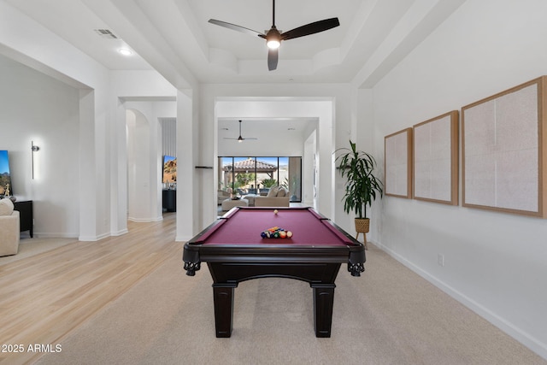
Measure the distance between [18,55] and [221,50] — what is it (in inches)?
104

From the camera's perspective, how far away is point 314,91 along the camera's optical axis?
16.4ft

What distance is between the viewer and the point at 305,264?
1731 millimetres

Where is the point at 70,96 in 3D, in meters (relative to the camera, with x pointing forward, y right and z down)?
(4.97, -3.89, -1.65)

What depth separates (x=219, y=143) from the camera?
1204 cm

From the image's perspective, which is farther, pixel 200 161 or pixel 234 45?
pixel 200 161

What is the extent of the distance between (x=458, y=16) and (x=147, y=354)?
152 inches

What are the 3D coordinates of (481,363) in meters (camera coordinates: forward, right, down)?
(1.64, 1.32, 1.15)

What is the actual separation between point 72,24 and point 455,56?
4.78m

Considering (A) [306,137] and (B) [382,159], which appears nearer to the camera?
(B) [382,159]

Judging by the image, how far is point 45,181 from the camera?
5008mm

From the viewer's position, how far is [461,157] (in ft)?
8.00

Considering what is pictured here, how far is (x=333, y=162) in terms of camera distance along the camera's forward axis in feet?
16.6

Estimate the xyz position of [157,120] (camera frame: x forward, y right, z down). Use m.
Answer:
(7.11, -3.17, -1.69)

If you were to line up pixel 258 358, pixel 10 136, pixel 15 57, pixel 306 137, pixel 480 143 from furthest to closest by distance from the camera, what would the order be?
1. pixel 306 137
2. pixel 10 136
3. pixel 15 57
4. pixel 480 143
5. pixel 258 358

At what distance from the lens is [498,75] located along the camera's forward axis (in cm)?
207

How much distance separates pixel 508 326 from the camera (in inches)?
76.9

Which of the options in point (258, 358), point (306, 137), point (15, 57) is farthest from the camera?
point (306, 137)

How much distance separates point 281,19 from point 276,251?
331 cm

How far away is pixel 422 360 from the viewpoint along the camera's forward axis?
5.47 ft

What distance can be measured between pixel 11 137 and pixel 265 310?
5.99m

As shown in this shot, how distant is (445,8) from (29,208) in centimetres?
695
